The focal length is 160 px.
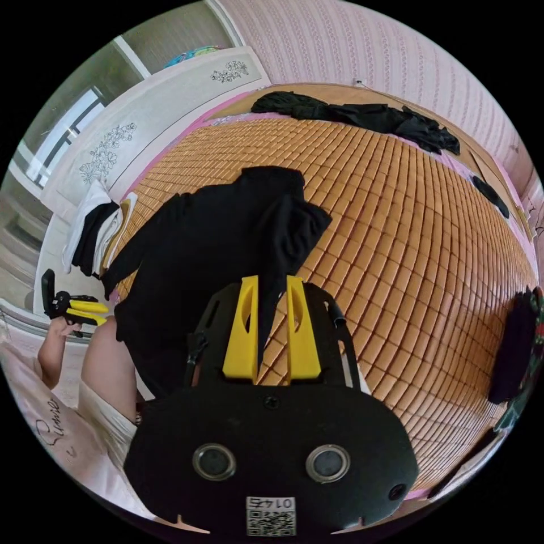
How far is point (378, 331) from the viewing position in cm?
19.8

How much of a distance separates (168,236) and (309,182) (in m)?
0.366

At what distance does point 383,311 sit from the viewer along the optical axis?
0.674 feet

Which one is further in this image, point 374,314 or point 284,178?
point 284,178

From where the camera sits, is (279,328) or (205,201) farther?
(205,201)

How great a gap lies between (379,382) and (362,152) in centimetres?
51.9

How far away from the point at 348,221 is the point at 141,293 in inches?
19.79

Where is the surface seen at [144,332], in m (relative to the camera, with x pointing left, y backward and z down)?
(0.304, -0.291, 0.129)

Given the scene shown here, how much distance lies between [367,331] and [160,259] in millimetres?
459

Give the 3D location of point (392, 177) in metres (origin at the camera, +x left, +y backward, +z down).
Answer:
(-0.279, -0.257, -0.233)

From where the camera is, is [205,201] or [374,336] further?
[205,201]

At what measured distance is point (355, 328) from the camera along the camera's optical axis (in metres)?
0.209

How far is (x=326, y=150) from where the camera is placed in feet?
1.082

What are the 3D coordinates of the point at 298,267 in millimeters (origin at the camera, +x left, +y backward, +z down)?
(-43, -252, -17)

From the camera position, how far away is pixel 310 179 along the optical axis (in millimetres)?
309

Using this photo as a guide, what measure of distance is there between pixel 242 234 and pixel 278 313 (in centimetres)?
16.2

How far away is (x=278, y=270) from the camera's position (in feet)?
0.797

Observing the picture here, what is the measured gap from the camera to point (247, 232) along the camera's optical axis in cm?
29.1

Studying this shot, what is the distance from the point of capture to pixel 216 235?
12.08 inches

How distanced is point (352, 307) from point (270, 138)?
1.813 ft

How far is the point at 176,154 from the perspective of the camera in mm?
582
